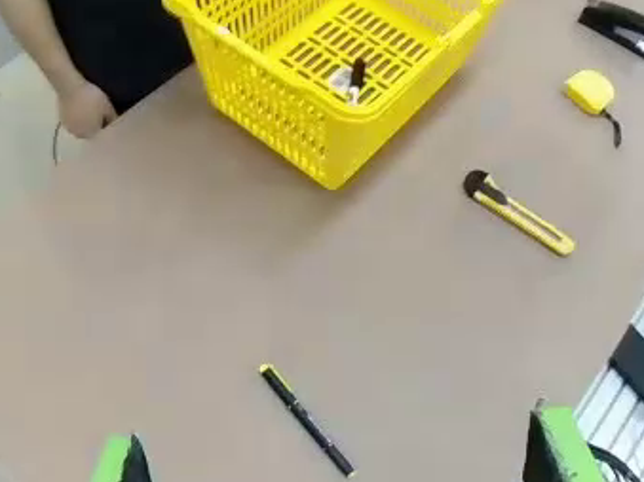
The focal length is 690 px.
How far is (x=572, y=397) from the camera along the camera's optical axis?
0.663m

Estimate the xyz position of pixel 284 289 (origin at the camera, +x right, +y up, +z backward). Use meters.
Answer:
(-0.038, -0.049, -0.691)

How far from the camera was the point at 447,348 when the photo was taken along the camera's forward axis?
2.222ft

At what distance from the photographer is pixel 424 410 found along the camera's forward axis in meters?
0.644

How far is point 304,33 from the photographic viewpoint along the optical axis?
2.781 feet

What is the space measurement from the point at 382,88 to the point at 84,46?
41.6cm

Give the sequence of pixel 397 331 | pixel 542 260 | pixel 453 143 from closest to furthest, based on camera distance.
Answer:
pixel 397 331
pixel 542 260
pixel 453 143

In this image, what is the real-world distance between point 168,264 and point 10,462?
255 mm

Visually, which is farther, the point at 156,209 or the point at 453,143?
the point at 453,143

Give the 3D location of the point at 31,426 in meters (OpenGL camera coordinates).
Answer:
(-0.274, -0.178, -0.597)

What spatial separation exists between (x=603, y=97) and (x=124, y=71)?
65.5cm

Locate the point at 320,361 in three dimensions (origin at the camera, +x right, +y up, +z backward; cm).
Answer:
(-0.1, -11.7, -65.9)

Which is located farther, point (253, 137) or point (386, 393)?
point (253, 137)

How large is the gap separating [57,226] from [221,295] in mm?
194

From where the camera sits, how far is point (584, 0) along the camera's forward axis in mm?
961

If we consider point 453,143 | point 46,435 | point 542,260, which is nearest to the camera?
point 46,435

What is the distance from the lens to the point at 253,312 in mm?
676

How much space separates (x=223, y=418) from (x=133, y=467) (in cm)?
51.4

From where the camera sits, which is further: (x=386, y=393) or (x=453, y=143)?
(x=453, y=143)

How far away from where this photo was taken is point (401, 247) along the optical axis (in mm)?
726

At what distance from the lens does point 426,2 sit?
83.2 centimetres

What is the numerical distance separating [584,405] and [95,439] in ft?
1.925

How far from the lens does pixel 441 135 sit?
802 millimetres
